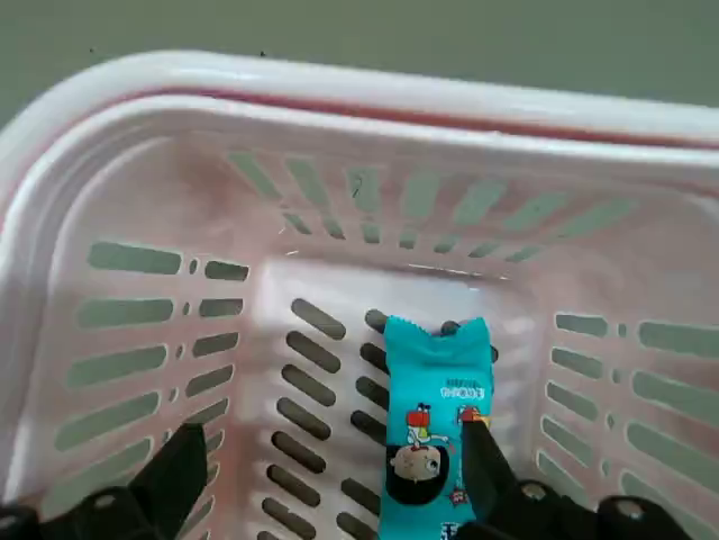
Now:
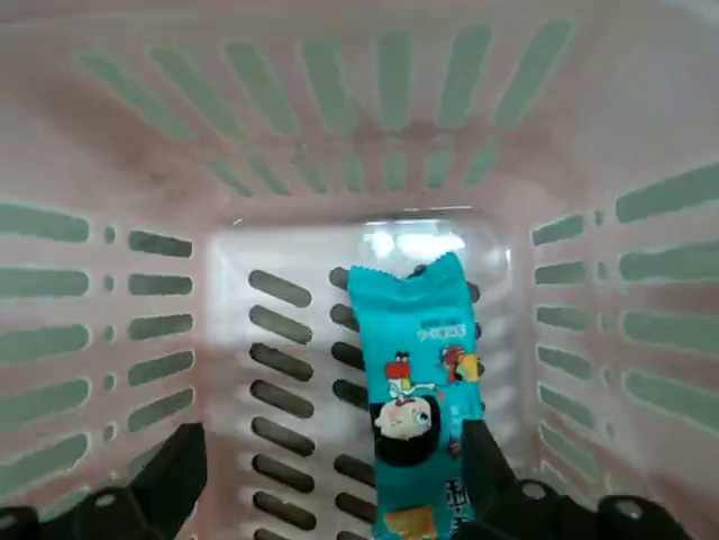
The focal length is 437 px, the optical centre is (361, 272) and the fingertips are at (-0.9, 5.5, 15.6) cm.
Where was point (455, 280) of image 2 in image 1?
[481, 345]
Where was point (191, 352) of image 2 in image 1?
[232, 367]
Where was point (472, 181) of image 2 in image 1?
[511, 261]
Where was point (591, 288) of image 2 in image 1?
[604, 387]
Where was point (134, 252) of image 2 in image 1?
[207, 279]
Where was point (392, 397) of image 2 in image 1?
[409, 442]
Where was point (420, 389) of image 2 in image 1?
[435, 439]
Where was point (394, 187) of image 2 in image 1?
[441, 252]
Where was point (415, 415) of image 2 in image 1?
[426, 461]
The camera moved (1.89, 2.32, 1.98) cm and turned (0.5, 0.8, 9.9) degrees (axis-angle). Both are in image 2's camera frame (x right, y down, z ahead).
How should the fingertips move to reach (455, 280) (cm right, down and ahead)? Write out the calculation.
Same point in image 1: (481, 345)
Lens distortion: small
Without the rotation = (481, 345) rotated by (-0.5, -0.8, -9.9) degrees = (486, 327)
Shift in y = 327 - 280 = 47 px
Pixels from centre = 327 - 272 = 55 px
Depth = (focal length * move down - pixels from centre * move ahead) / shift = (437 * 2.32 - 55 * 1.98) / 47 = (1013.84 - 108.9) / 47 = 904.94 / 47 = 19.3 cm
Right of the camera = (x - centre x) * depth / focal length = (455 - 361) * 19.3 / 437 = 4.2 cm
Down from the camera = (y - centre y) * depth / focal length = (280 - 272) * 19.3 / 437 = 0.4 cm
Offset = (right, down, depth) - fingertips = (4.2, 0.4, 19.3) - (-0.9, 5.5, 15.6) = (5.1, -5.1, 3.7) cm
Between the fingers? no
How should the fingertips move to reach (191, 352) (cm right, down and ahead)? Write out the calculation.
Same point in image 1: (232, 367)
Lens distortion: small
Without the rotation = (232, 367) rotated by (-0.5, -0.8, -9.9) degrees = (244, 393)
Shift in x = 244 - 191 = 53 px
Pixels from centre = 244 - 361 = -117 px
Depth = (focal length * move right - pixels from centre * move ahead) / shift = (437 * 1.89 - (-117) * 1.98) / 53 = (825.93 - (-231.66)) / 53 = 1057.59 / 53 = 20.0 cm
Right of the camera = (x - centre x) * depth / focal length = (191 - 361) * 20.0 / 437 = -7.8 cm
Down from the camera = (y - centre y) * depth / focal length = (352 - 272) * 20.0 / 437 = 3.7 cm
Offset = (right, down, depth) - fingertips = (-7.8, 3.7, 20.0) - (-0.9, 5.5, 15.6) = (-6.9, -1.8, 4.4) cm
Between the fingers? no
